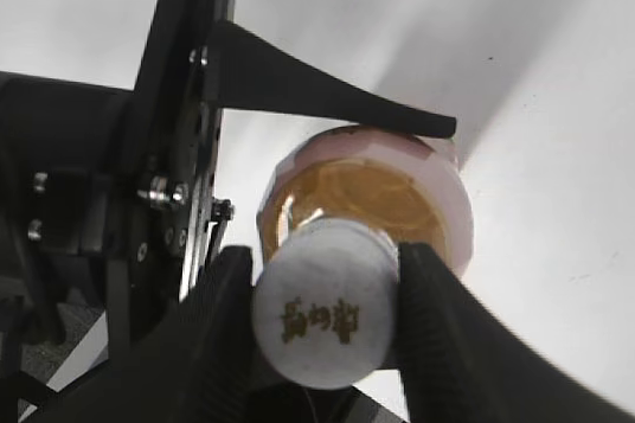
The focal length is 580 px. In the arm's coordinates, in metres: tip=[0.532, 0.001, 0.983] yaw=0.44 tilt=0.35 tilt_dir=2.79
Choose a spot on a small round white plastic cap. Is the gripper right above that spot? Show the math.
Small round white plastic cap: at (324, 318)
Where the gripper would land: (327, 289)
Gap right in the image ≈ 0.002 m
Gap up in the image ≈ -0.001 m
Image right, in the arm's axes = (cos(yaw), sin(yaw)) = (cos(0.44), sin(0.44)) = (0.905, 0.426)
Image up, in the arm's axes = (-sin(yaw), cos(yaw)) = (-0.426, 0.905)
Move = gap right × image right + gap up × image up = 0.002 × (0.905, 0.426) + (-0.001) × (-0.426, 0.905) = (0.002, 0.000) m
New position = tip + move = (0.532, 0.001) + (0.002, 0.000) = (0.534, 0.001) m
Length of the move = √(0.002² + 0.000²) = 0.002 m
Lined up (within 0.02 m)? 0.002 < 0.02, so yes
